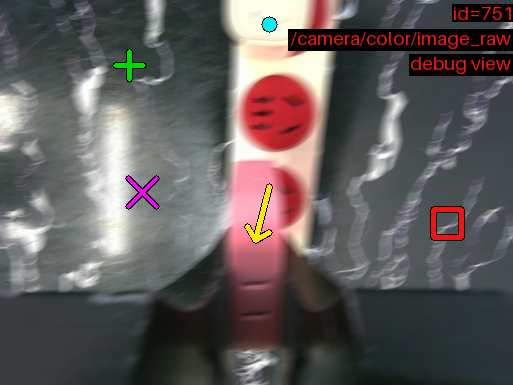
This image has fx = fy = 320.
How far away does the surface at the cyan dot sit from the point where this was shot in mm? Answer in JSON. {"result_mm": 108}
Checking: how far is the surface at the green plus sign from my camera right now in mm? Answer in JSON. {"result_mm": 175}
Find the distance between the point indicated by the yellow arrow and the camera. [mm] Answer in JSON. {"result_mm": 97}
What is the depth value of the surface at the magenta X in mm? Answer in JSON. {"result_mm": 199}
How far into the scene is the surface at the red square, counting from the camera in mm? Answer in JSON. {"result_mm": 205}
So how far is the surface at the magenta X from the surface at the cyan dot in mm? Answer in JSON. {"result_mm": 132}
